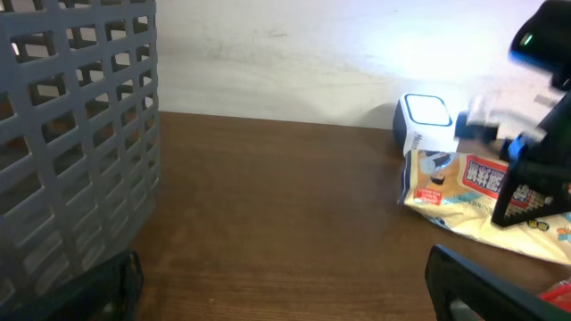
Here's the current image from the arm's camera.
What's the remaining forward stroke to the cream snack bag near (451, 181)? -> Around 24.3 cm.
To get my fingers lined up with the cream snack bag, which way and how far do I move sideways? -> 20.6 cm to the right.
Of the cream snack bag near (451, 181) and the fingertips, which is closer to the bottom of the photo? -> The fingertips.
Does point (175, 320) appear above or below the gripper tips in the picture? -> Below.
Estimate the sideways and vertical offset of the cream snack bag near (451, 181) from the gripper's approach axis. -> 20.6 cm to the right / 10.9 cm down.
